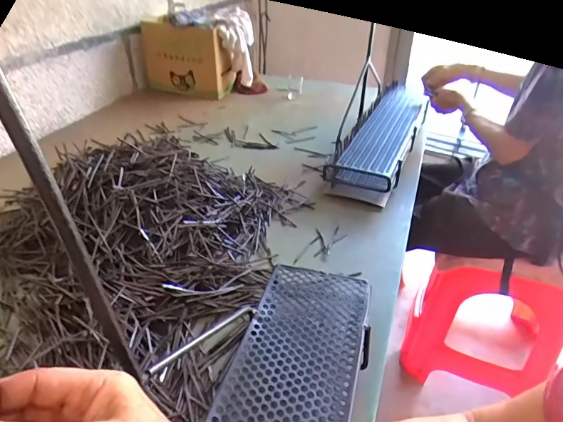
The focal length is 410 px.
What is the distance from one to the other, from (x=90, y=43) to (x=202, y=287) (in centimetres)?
108.2

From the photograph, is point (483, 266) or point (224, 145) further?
point (224, 145)

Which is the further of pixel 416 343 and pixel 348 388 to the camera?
pixel 416 343

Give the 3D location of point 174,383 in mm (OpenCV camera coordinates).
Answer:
(-140, 226, 536)

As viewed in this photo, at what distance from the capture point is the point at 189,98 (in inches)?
62.34

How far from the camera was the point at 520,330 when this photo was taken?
140.1 cm

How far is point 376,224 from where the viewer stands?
0.877 m

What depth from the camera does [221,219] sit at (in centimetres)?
81.3

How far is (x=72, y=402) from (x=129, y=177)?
62.6cm

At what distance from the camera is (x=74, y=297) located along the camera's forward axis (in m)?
0.638

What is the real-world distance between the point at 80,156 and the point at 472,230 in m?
0.905

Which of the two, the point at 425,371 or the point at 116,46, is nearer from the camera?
the point at 425,371

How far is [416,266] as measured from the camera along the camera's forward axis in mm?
1511

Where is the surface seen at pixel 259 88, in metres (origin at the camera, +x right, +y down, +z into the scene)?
(-0.088, -0.497, 1.657)

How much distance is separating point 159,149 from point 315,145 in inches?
20.44

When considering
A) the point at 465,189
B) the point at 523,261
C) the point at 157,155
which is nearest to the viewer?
the point at 157,155

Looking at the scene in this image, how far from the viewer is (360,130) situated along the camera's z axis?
1.101 metres

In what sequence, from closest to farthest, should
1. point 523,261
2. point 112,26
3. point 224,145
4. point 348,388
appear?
point 348,388
point 523,261
point 224,145
point 112,26

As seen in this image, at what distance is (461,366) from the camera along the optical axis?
1.146m

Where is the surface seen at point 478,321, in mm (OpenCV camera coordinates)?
(676, 380, 1397)

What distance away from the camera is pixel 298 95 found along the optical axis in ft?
5.429

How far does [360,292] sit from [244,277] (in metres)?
0.221

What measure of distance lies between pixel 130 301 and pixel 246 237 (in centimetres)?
25.6
